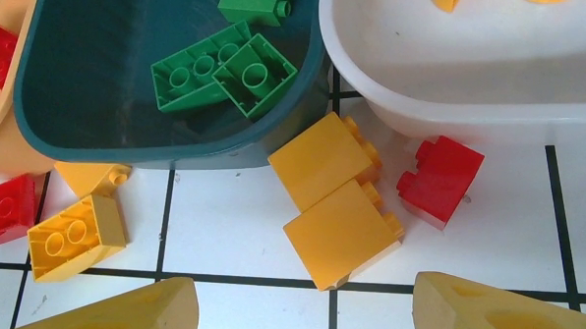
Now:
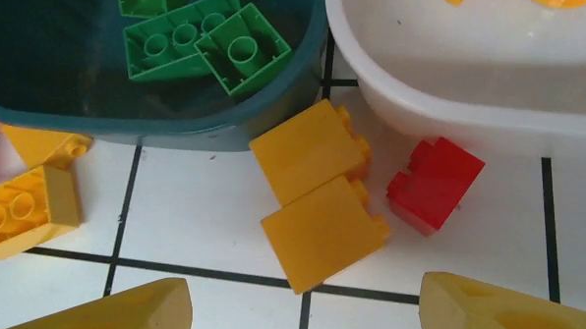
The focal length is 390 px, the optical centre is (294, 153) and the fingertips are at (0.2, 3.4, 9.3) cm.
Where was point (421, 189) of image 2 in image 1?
[428, 185]
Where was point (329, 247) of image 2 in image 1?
[347, 246]
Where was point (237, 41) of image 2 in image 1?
[249, 68]
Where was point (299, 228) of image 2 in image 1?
[318, 230]
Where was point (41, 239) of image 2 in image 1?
[95, 260]
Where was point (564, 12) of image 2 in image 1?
[555, 6]
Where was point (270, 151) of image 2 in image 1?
[287, 164]
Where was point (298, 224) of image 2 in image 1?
[316, 227]
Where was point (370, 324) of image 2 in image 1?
[395, 317]
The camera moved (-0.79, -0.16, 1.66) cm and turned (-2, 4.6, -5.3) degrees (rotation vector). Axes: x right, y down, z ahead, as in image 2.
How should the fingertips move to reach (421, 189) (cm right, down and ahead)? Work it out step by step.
In image 1: (428, 185)
Lens distortion: small
Corrected for the turn = (428, 185) rotated by (2, -4.6, 5.3) degrees = (391, 181)
Disparity in x = 391 - 421 = -30 px
Pixels from centre = 391 - 294 = 97 px
Depth = (focal length * move right - pixels from centre * move ahead) / disparity = (390 * (-0.79) - 97 * 1.66) / (-30) = (-308.1 - 161.02) / (-30) = -469.12 / (-30) = 15.6 cm
Right of the camera = (x - centre x) * depth / focal length = (421 - 294) * 15.6 / 390 = 5.1 cm
Down from the camera = (y - centre y) * depth / focal length = (189 - 153) * 15.6 / 390 = 1.4 cm
From the fingertips = (right, down, depth) - fingertips = (5.1, 1.4, 15.6) - (0.2, 3.4, 9.3) = (4.9, -2.0, 6.3) cm
Would closing now pinch that exact spot? no
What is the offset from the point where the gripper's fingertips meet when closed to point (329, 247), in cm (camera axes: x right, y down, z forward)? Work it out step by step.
In image 1: (347, 246)
Lens distortion: small
Corrected for the turn = (347, 246) rotated by (2, -4.6, 5.3) degrees = (307, 234)
Disparity in x = 307 - 329 = -22 px
Pixels from centre = 307 - 294 = 13 px
Depth = (focal length * move right - pixels from centre * move ahead) / disparity = (390 * (-0.79) - 13 * 1.66) / (-22) = (-308.1 - 21.58) / (-22) = -329.68 / (-22) = 15.0 cm
Right of the camera = (x - centre x) * depth / focal length = (329 - 294) * 15.0 / 390 = 1.3 cm
Down from the camera = (y - centre y) * depth / focal length = (247 - 153) * 15.0 / 390 = 3.6 cm
From the fingertips = (right, down, depth) - fingertips = (1.3, 3.6, 15.0) - (0.2, 3.4, 9.3) = (1.1, 0.2, 5.7) cm
Would closing now pinch that exact spot? no
